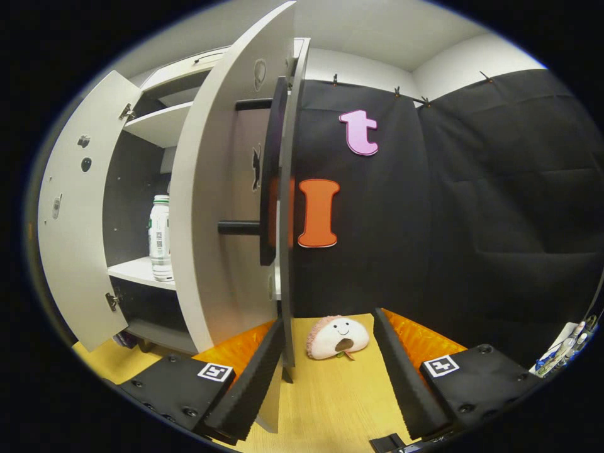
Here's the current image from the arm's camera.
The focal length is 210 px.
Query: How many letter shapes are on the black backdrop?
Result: There are two letter shapes on the backdrop.
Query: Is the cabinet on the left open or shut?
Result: The cabinet is open.
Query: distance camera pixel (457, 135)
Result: Approx. 0.675 m.
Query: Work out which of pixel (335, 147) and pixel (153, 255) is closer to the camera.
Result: Pixel (153, 255).
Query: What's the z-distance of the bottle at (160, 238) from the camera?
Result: Approx. 0.345 m.
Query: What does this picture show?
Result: A gripper with orange and black fingers is in front of an open white cabinet holding a bottle, with a smiling plush toy on a wooden surface and colorful letters on a black backdrop.
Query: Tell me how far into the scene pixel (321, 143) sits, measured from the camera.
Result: Approx. 0.842 m.
